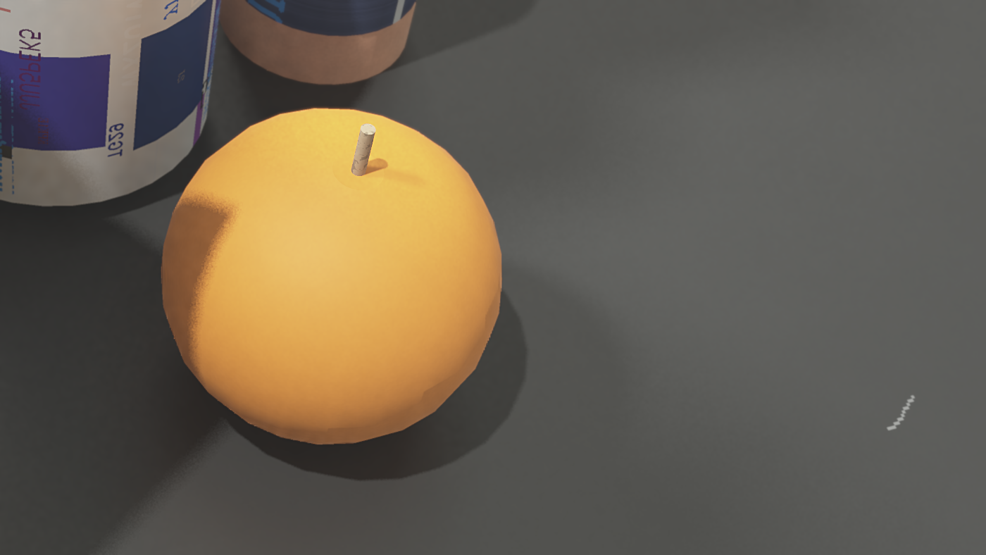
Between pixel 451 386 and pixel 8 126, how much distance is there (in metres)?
0.097

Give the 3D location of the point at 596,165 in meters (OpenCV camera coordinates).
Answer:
(0.024, -0.026, 0.360)

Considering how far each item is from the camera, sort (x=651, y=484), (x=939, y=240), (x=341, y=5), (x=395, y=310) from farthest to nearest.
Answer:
1. (x=939, y=240)
2. (x=341, y=5)
3. (x=651, y=484)
4. (x=395, y=310)

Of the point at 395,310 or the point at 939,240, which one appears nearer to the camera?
the point at 395,310

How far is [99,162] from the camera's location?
30.3 cm

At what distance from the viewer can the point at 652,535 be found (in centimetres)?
29.9

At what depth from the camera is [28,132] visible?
0.958ft

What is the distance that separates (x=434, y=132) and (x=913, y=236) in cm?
11.6

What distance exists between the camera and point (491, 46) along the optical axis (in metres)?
0.377

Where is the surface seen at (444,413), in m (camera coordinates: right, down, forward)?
(-0.009, 0.027, 0.306)

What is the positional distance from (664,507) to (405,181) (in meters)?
0.087

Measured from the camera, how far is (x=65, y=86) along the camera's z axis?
0.933 ft

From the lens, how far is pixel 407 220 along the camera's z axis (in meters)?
0.261

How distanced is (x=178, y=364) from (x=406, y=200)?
0.065 m

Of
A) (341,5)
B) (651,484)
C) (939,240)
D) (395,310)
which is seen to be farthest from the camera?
(939,240)

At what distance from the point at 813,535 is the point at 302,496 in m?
0.101

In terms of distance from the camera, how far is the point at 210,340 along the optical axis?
263mm

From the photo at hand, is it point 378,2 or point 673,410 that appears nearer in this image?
point 673,410

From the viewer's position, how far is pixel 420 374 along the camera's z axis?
0.265m

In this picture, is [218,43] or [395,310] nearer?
[395,310]

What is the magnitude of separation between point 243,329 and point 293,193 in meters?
0.024

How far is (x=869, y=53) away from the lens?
41.0 cm

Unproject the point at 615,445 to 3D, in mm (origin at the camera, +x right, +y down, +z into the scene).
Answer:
(24, 33, 310)
